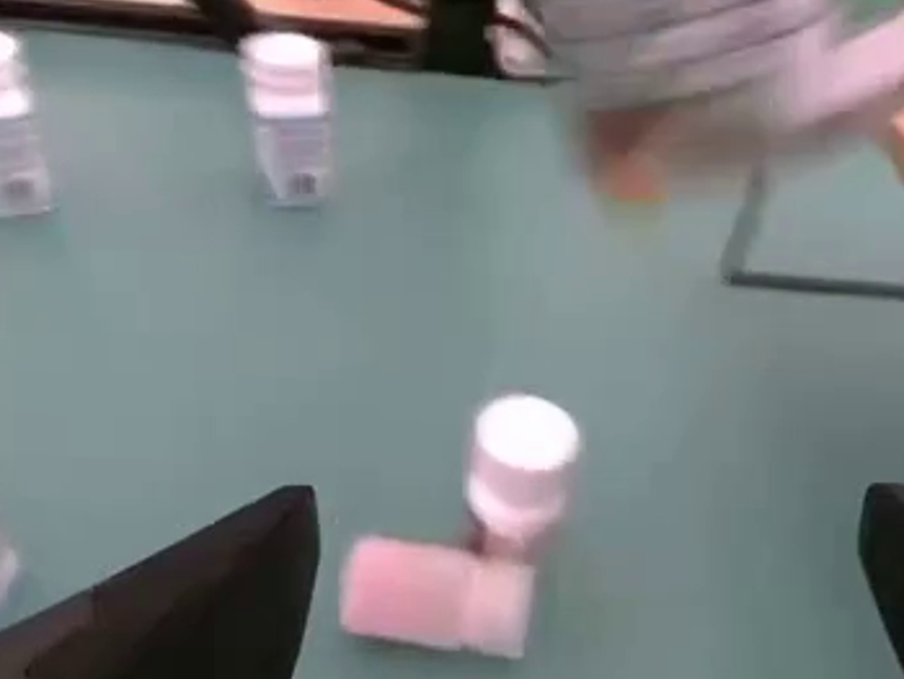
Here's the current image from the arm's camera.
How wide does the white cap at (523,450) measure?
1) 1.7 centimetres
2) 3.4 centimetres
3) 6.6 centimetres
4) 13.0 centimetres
2
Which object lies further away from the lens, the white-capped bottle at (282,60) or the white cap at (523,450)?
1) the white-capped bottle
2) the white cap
1
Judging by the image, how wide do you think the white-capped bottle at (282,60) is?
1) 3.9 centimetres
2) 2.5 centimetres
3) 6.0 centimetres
1
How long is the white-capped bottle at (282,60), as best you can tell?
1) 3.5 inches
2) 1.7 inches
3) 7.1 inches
1
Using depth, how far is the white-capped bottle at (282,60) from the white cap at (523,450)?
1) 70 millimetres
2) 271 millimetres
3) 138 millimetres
2
